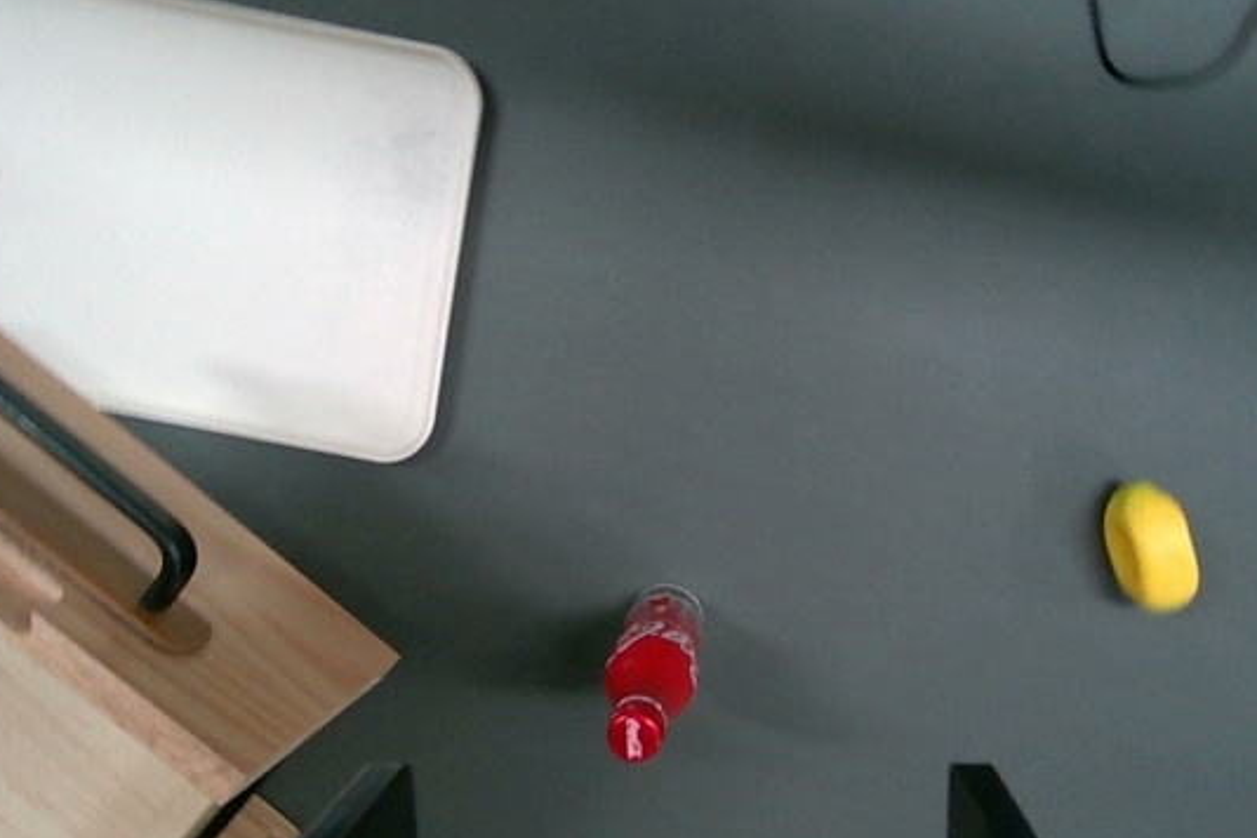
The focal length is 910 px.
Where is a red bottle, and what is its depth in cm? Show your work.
Position in the image: (653, 664)
Edge pixels: (605, 668), (694, 677)
Size in pixels = sqrt((694 - 605)**2 + (677 - 668)**2) = 89 px
Actual size ~ 5.1 cm
Depth = focal length * actual size / size in pixels = 910 * 5.1 / 89 = 52.1 cm
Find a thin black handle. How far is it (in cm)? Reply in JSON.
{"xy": [177, 547], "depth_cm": 34.7}
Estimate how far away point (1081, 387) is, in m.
0.607
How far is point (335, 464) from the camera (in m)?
0.618
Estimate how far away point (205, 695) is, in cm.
34.1
